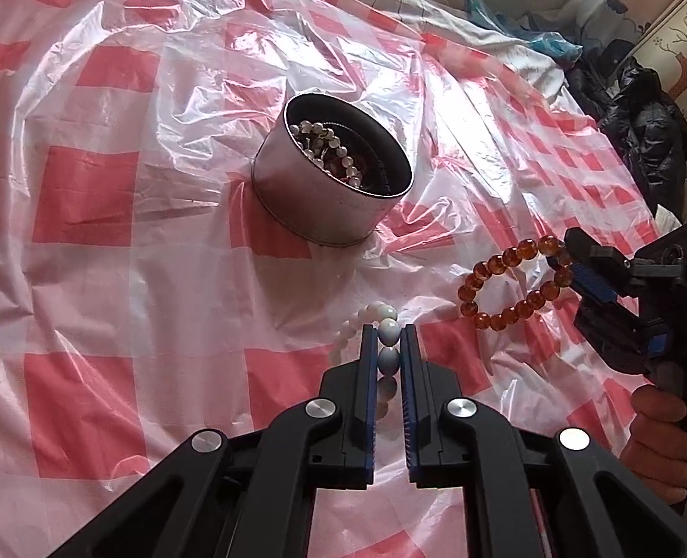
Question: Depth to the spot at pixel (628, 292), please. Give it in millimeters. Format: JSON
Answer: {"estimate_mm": 159}

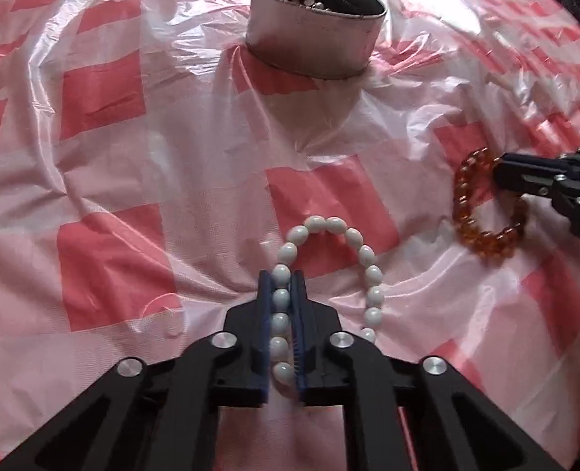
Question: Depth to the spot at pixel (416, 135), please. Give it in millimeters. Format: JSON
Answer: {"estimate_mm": 169}

